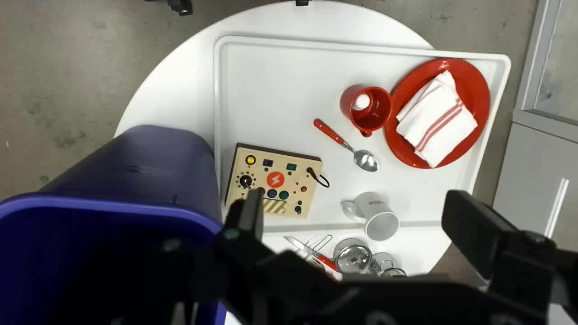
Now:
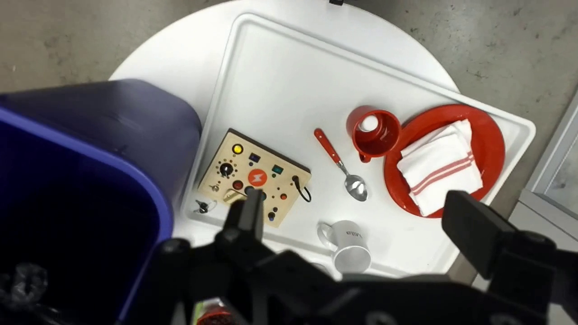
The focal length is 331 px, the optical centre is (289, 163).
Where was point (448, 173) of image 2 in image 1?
[444, 123]
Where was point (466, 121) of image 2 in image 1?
[446, 72]
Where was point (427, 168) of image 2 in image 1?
[424, 125]
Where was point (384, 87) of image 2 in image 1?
[364, 64]
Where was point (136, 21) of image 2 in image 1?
[107, 64]
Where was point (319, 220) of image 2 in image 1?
[341, 199]
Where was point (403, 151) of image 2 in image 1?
[398, 116]
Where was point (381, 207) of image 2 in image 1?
[393, 171]
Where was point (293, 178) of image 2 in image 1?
[308, 170]
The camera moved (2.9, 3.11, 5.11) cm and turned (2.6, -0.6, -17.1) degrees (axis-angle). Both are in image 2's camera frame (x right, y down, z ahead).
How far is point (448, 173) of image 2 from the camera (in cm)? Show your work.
Same point in image 1: (444, 123)
Lens distortion: small
With the camera's turn undone = (444, 123) rotated by (-2.6, 0.6, 17.1) degrees = (451, 186)
Disparity in y = 186 - 173 = 13 px
Pixels from centre = 186 - 163 = 23 px
Depth = (focal length * move down - pixels from centre * move ahead) / disparity = (331 * 3.11 - 23 * 5.11) / 13 = (1029.41 - 117.53) / 13 = 911.88 / 13 = 70.1 cm
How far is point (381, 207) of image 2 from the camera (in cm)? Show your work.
Same point in image 1: (393, 171)
Lens distortion: small
With the camera's turn undone = (393, 171) rotated by (-2.6, 0.6, 17.1) degrees = (388, 217)
Disparity in y = 217 - 207 = 10 px
Pixels from centre = 217 - 163 = 54 px
Depth = (focal length * move down - pixels from centre * move ahead) / disparity = (331 * 3.11 - 54 * 5.11) / 10 = (1029.41 - 275.94) / 10 = 753.47 / 10 = 75.3 cm
